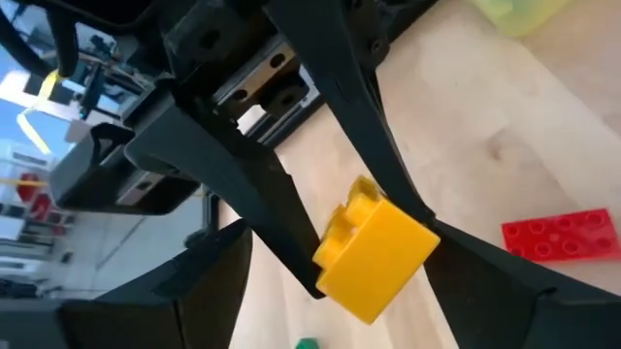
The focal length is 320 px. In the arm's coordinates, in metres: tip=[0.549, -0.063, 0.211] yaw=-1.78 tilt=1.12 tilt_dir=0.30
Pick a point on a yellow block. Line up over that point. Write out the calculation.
Yellow block: at (378, 245)
Where the gripper would land: (524, 305)
Error right in the image ≈ 0.020 m (measured in the arm's xy plane; from this camera angle, the point appears left of the landing spot)
Error up in the image ≈ -0.011 m (measured in the arm's xy plane; from this camera angle, the point appears above the landing spot)
Image right, in the arm's axes = (cos(yaw), sin(yaw)) = (cos(-1.78), sin(-1.78)) = (-0.208, -0.978)
Image up, in the arm's axes = (-sin(yaw), cos(yaw)) = (0.978, -0.208)
Move = error right × image right + error up × image up = 0.020 × (-0.208, -0.978) + (-0.011) × (0.978, -0.208) = (-0.015, -0.017) m
Goal = tip + move = (0.549, -0.063) + (-0.015, -0.017) = (0.534, -0.080) m
Distance to move = √((-0.015)² + (-0.017)²) = 0.023 m
Lined up to begin with (within 0.02 m)? 0.023 ≥ 0.02, so no
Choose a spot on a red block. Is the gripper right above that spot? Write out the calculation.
Red block: at (574, 236)
Where the gripper would land: (524, 305)
Error right in the image ≈ 0.049 m
Error up in the image ≈ 0.036 m
Image right, in the arm's axes = (cos(yaw), sin(yaw)) = (cos(-1.78), sin(-1.78)) = (-0.208, -0.978)
Image up, in the arm's axes = (-sin(yaw), cos(yaw)) = (0.978, -0.208)
Move = error right × image right + error up × image up = 0.049 × (-0.208, -0.978) + 0.036 × (0.978, -0.208) = (0.025, -0.055) m
Goal = tip + move = (0.549, -0.063) + (0.025, -0.055) = (0.574, -0.118) m
Distance to move = √(0.025² + (-0.055)²) = 0.060 m
Lined up (within 0.02 m)? 0.060 ≥ 0.02, so no
